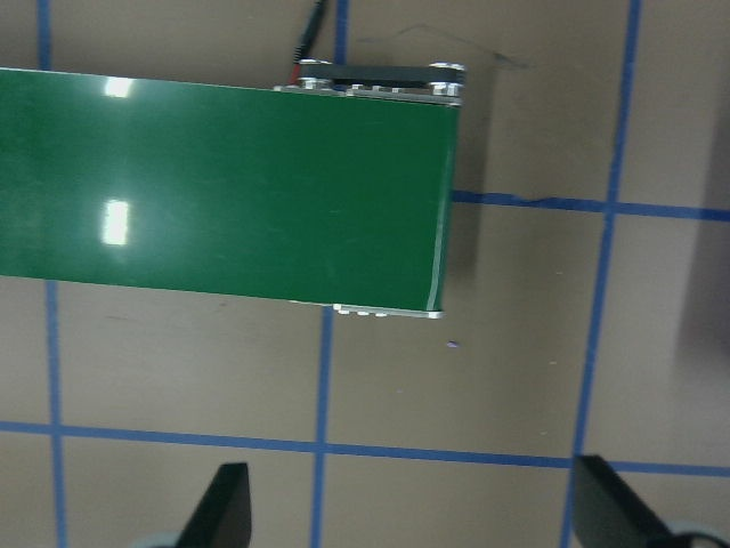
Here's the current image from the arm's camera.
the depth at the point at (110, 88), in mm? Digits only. 370
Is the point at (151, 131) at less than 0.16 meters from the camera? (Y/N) N
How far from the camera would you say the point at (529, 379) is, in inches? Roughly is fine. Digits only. 19
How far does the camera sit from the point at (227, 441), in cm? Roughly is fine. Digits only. 49
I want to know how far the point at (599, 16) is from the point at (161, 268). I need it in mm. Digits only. 400
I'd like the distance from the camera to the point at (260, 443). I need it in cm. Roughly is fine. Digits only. 49
